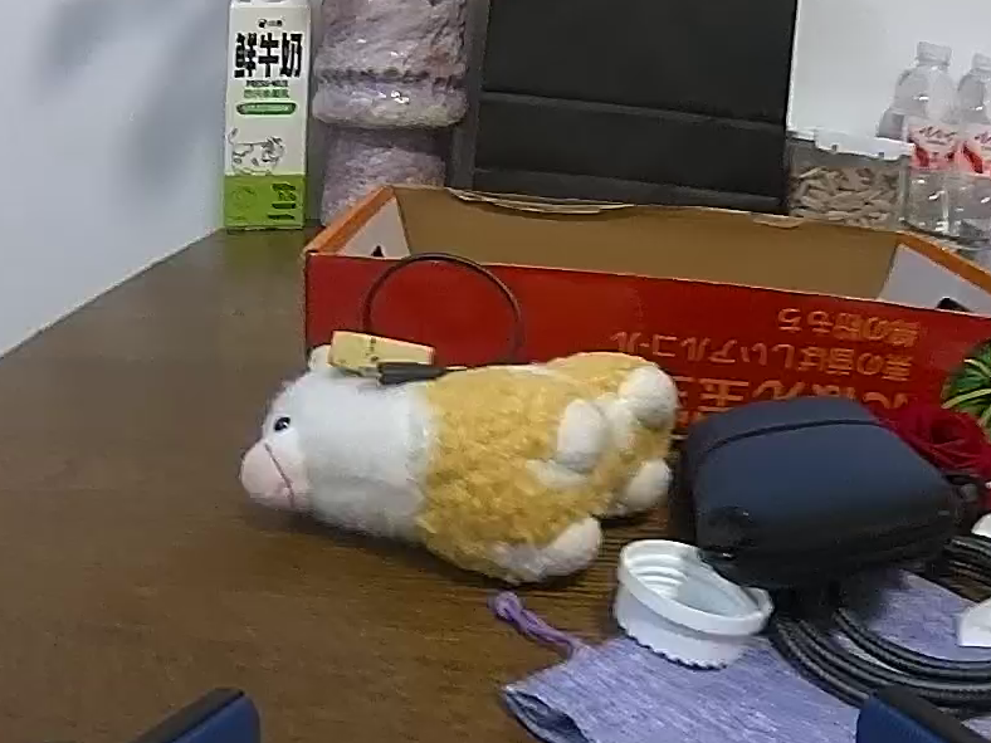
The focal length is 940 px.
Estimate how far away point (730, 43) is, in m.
0.705
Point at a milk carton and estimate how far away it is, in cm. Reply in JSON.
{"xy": [269, 101], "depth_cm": 73.8}
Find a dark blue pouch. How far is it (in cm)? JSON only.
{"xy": [808, 489], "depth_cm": 24.4}
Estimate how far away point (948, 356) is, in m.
0.360
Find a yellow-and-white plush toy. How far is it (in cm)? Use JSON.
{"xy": [467, 453], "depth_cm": 25.2}
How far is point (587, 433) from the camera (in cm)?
25.6
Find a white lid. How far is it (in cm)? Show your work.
Position in the image: (687, 602)
Edge pixels: (617, 571), (757, 642)
Span in pixels = sqrt((757 - 617)**2 + (642 - 571)**2) = 157 px
Real span ~ 4.1 cm
Depth = focal length * real span / span in pixels = 940 * 4.1 / 157 = 24.5 cm
